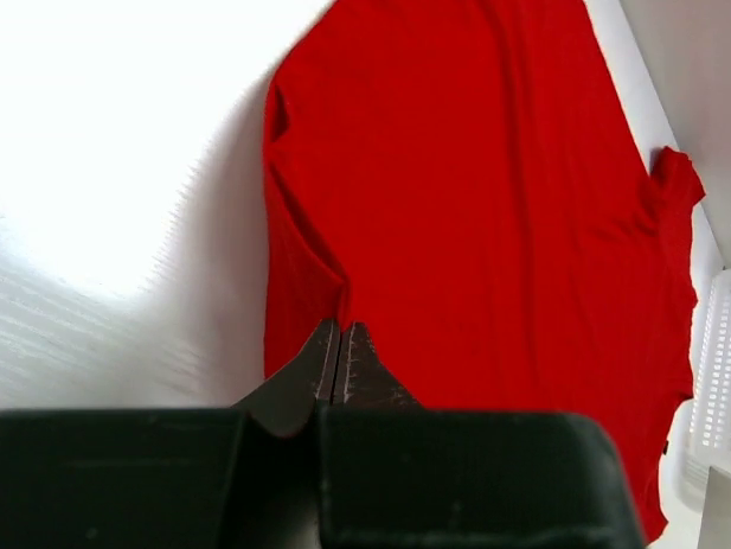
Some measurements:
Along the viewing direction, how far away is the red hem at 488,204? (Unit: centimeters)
The depth is 32.1 centimeters.

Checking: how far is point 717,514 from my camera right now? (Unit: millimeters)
I'd say 710 millimeters.

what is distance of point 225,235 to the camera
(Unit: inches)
I'd say 7.8 inches.

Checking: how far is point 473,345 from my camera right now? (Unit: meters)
It's 0.311 meters away.

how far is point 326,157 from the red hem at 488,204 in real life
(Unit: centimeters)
They're about 13.7 centimeters apart.

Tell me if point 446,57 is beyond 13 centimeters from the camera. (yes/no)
Yes

